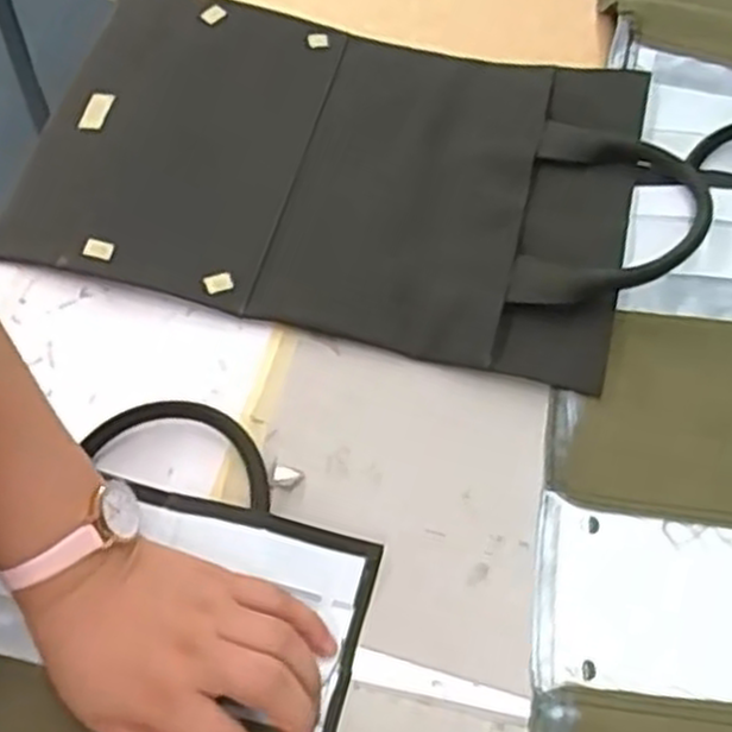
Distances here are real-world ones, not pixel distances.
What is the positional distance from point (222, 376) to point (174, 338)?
0.125 ft

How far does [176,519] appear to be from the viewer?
0.473m

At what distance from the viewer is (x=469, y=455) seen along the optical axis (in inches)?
19.37

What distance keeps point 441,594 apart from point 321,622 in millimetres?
63

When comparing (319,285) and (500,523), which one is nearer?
(500,523)

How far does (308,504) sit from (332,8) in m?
0.354

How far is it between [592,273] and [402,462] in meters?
0.154

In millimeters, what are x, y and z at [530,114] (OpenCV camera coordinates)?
(107, -162, 567)

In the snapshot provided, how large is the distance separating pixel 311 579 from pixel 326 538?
0.84 inches

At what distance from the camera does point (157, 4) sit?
2.053ft

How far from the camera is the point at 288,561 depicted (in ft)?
1.506

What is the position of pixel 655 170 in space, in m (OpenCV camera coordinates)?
(0.182, -0.123, 0.549)

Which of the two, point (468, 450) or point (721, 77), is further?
point (721, 77)

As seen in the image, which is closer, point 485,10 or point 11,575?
point 11,575

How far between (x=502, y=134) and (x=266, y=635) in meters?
0.330

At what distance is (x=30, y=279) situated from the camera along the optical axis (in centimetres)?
53.8

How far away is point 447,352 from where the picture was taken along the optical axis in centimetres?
51.5

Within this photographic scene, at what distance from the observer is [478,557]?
1.547 ft

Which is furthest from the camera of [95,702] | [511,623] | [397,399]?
[397,399]

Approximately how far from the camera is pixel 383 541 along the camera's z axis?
1.541 feet

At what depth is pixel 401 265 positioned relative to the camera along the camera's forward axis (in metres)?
0.537

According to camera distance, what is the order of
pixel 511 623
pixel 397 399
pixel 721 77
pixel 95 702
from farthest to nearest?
1. pixel 721 77
2. pixel 397 399
3. pixel 511 623
4. pixel 95 702

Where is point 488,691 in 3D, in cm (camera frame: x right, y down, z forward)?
(6.1, 15.9, 44.3)
